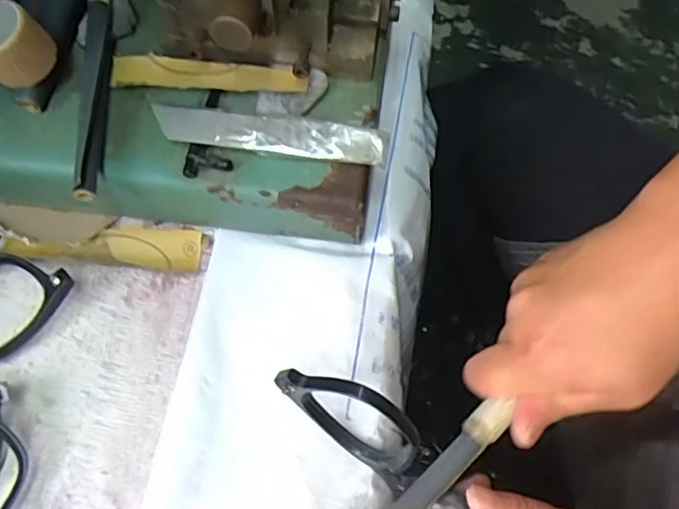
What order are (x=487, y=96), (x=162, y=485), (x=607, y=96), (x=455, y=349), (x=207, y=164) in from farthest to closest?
(x=607, y=96) → (x=455, y=349) → (x=487, y=96) → (x=207, y=164) → (x=162, y=485)

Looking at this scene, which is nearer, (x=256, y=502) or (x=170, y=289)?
(x=256, y=502)

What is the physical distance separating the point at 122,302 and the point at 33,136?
0.092 metres

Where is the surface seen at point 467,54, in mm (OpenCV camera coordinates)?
(296, -463, 1369)

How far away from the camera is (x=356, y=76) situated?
0.304 m

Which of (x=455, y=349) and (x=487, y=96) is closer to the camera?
(x=487, y=96)

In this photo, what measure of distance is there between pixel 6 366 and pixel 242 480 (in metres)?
0.126

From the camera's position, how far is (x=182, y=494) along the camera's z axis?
250 mm

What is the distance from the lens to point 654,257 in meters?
0.237

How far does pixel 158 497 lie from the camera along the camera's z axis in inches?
9.75

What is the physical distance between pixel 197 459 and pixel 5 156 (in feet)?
0.563

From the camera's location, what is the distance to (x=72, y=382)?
0.281m

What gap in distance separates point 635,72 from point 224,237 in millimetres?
1330

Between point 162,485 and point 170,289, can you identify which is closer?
point 162,485

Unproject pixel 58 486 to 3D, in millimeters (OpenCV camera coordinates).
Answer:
(-123, 102, 261)

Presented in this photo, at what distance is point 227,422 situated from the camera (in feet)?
0.874

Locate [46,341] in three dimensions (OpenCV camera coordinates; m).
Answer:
(-0.142, 0.042, 0.288)

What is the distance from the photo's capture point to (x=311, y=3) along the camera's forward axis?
0.894 feet

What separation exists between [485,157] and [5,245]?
12.94 inches

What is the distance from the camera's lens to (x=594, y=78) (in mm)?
1352

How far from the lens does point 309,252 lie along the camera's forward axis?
1.006 feet

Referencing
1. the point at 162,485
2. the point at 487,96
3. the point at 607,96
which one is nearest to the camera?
the point at 162,485

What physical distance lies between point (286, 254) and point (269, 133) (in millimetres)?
62
